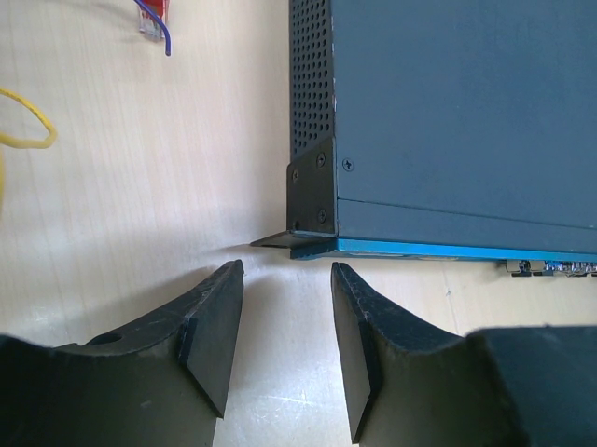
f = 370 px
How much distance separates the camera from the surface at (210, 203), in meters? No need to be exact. The surface at (210, 203) sits about 0.16 meters away.
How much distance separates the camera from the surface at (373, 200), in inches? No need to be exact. I'd say 6 inches.
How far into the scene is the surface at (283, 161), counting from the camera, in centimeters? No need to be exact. Somewhere near 18 centimeters.
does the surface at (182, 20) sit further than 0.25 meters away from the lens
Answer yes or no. No
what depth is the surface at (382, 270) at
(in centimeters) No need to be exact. It's about 20 centimeters away.
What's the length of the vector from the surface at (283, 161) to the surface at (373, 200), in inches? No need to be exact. ~2 inches
